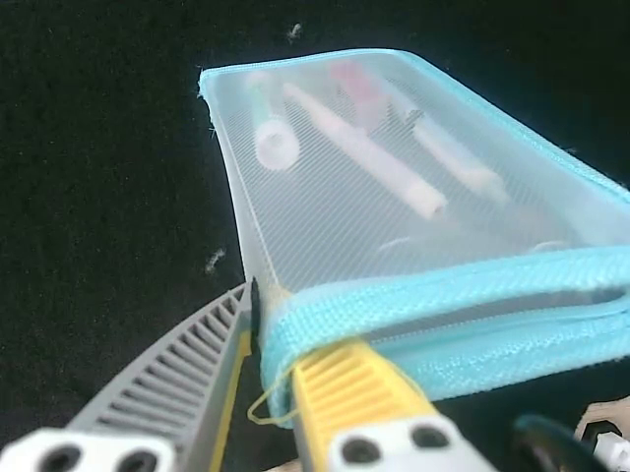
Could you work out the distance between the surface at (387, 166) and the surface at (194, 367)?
Approximately 0.147 m.
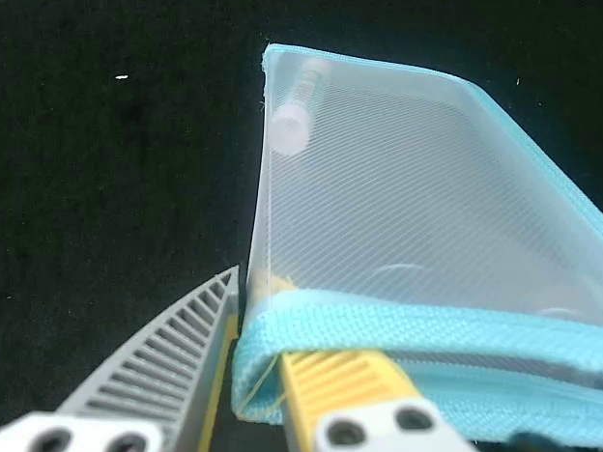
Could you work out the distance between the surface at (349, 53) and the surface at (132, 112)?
Approximately 0.140 m.
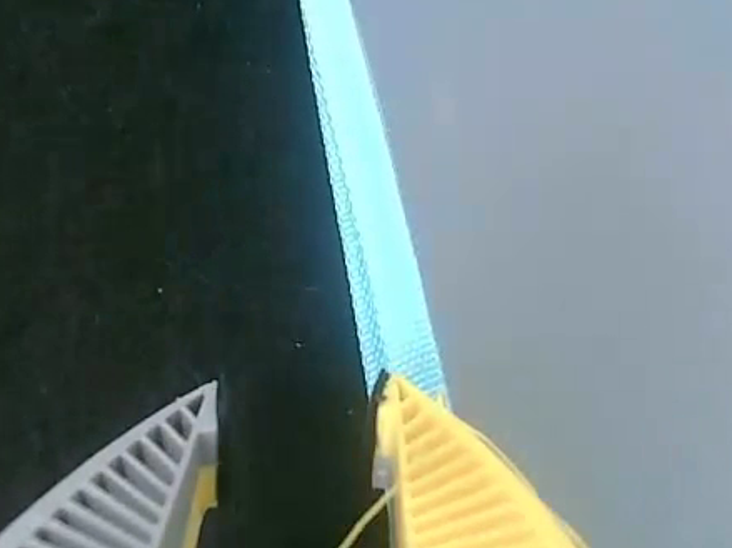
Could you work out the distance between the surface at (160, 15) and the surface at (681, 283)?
Approximately 0.138 m.
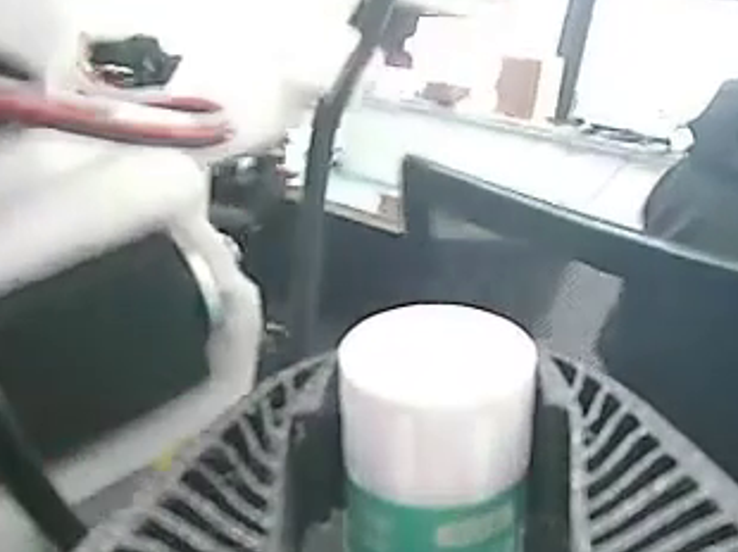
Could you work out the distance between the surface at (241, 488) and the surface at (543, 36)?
Approximately 2.395 m.
